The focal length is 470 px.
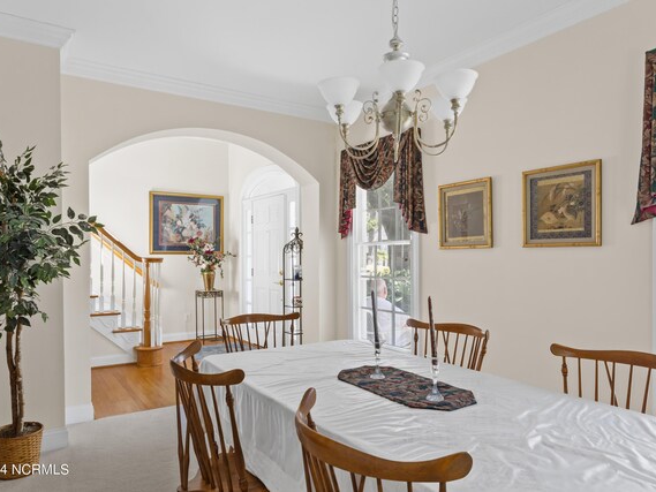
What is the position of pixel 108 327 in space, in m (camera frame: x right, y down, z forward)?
(-2.65, 0.99, 5.80)

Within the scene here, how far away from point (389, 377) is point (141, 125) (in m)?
3.10

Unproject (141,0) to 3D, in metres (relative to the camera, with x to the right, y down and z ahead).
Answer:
(-1.13, -1.48, 2.88)

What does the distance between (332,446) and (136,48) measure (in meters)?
3.47

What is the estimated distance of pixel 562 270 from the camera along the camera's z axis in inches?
118

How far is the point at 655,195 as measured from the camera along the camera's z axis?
247 centimetres

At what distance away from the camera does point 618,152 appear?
107 inches

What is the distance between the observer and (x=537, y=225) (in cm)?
314

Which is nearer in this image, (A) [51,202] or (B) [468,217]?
(A) [51,202]

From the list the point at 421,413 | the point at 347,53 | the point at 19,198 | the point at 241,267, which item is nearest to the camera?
the point at 421,413

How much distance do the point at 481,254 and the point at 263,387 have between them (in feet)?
6.93

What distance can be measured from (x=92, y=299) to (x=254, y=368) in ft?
13.9

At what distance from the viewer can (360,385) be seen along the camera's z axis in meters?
2.11

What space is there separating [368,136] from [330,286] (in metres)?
1.60

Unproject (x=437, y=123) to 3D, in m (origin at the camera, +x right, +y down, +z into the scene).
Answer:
(0.91, -1.01, 3.92)

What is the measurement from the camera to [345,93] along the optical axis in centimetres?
211

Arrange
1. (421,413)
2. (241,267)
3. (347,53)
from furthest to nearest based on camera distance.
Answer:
(241,267)
(347,53)
(421,413)

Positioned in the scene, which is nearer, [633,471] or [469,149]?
[633,471]

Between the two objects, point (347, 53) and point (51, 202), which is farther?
point (347, 53)

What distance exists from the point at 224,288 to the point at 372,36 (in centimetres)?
518

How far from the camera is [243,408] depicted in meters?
2.14

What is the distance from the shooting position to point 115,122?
13.0ft

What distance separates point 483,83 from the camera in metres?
3.56
